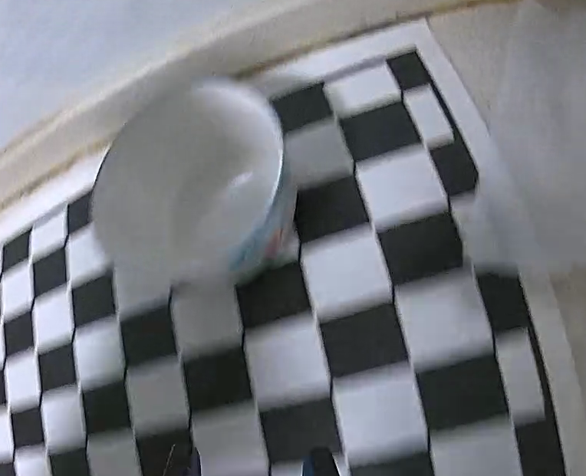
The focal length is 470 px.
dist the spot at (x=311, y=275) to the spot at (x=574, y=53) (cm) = 20.4
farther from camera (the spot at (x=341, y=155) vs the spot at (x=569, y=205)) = spot at (x=341, y=155)
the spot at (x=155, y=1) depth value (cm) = 25.0
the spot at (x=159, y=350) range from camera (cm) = 26.6
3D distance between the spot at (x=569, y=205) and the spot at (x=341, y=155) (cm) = 12.6
